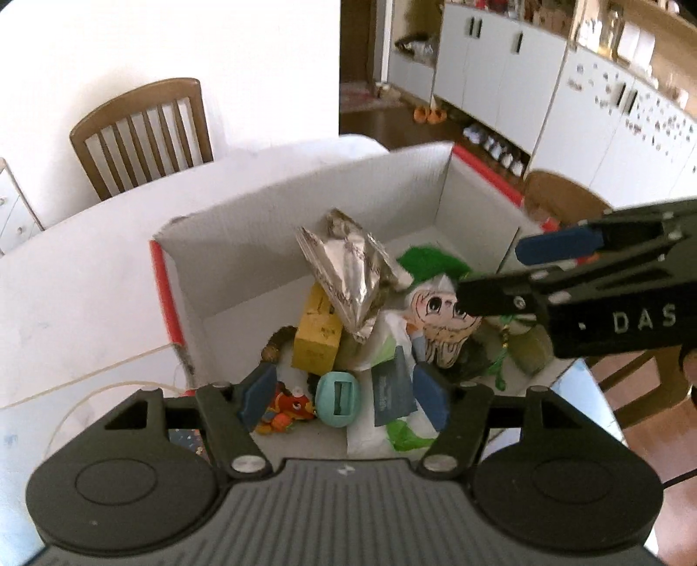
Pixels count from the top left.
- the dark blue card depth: 203 mm
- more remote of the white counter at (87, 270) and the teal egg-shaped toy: the white counter
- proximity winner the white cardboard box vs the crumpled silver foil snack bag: the crumpled silver foil snack bag
